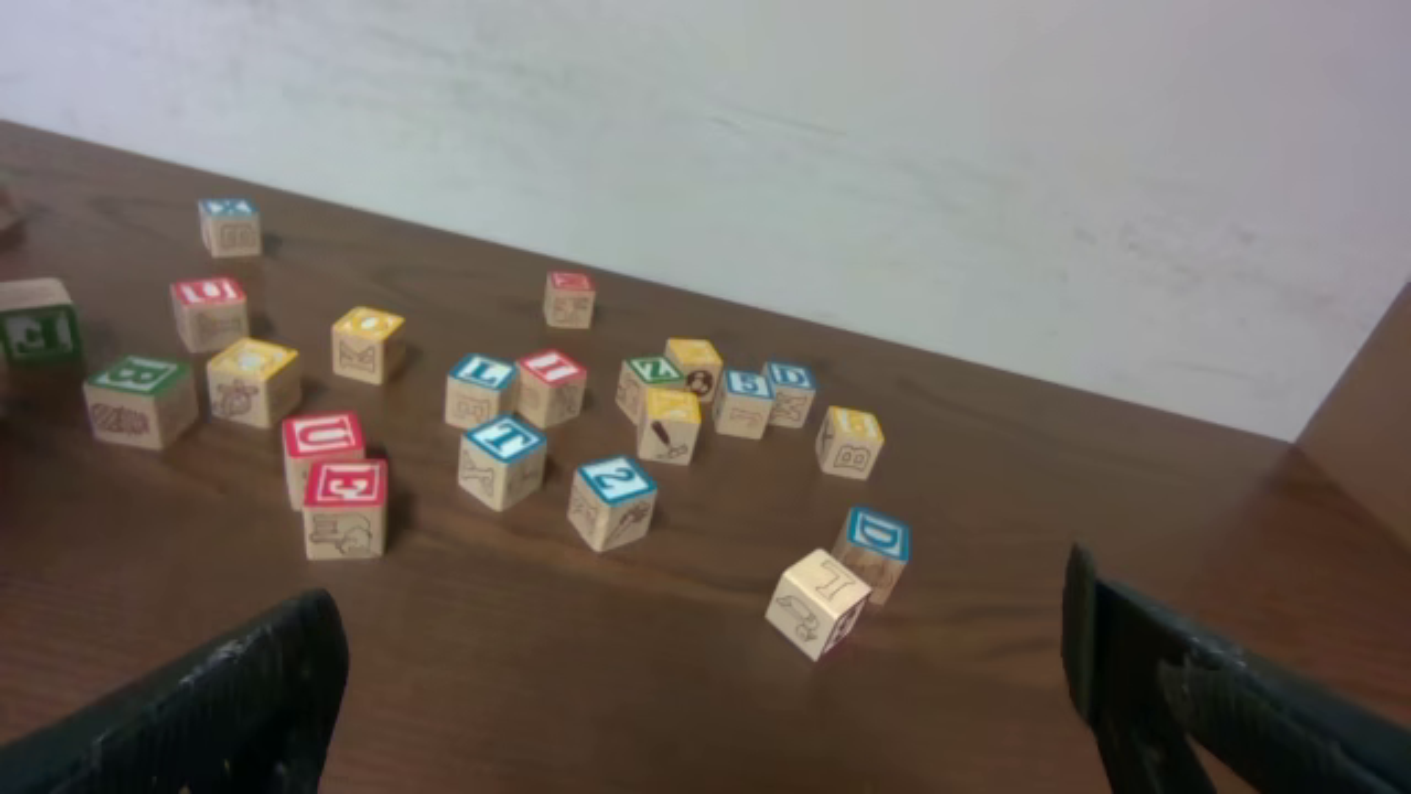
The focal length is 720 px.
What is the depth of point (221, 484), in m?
0.32
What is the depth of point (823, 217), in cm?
58.9
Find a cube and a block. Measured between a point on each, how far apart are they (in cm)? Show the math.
Cube: pixel (821, 594), depth: about 30.7 cm
Block: pixel (139, 395), depth: about 31.1 cm
Gap in the image plane: about 31.0 cm
Depth gap = 31.1 - 30.7 = 0.4 cm
Straight-line distance = sqrt(gap in the image plane^2 + depth gap^2) = sqrt(31.0^2 + 0.4^2) = 31.0 cm
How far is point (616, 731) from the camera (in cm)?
26.4
